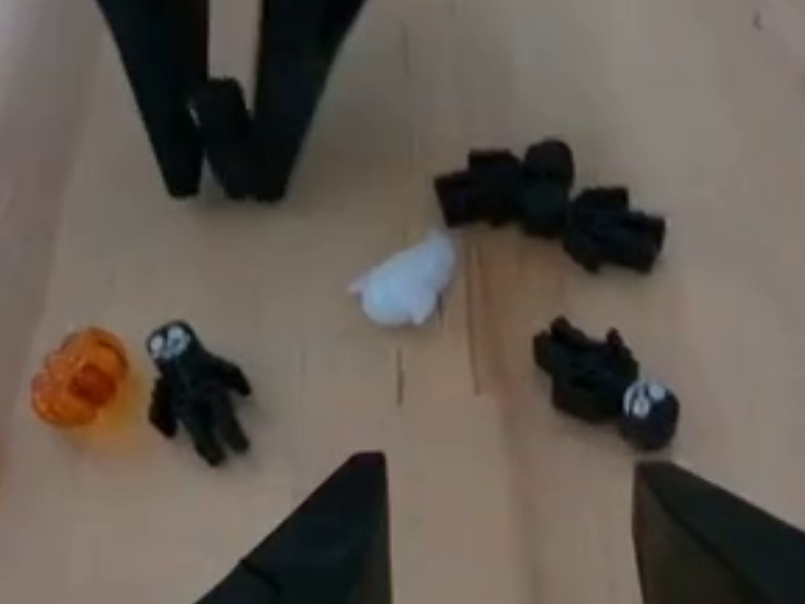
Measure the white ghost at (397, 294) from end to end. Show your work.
Real span ≈ 2.4 cm
Edges: (366, 314), (454, 260)
Span in pixels = √((454 − 366)² + (314 − 260)²) = 103 px
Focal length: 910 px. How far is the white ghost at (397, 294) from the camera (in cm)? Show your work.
Depth = focal length × real span / span in pixels = 910 × 2.4 / 103 = 21.2 cm
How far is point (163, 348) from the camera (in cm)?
19.6
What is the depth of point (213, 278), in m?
0.22
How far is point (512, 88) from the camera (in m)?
0.25
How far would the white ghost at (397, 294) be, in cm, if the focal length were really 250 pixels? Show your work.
Depth = focal length × real span / span in pixels = 250 × 2.4 / 103 = 5.8 cm
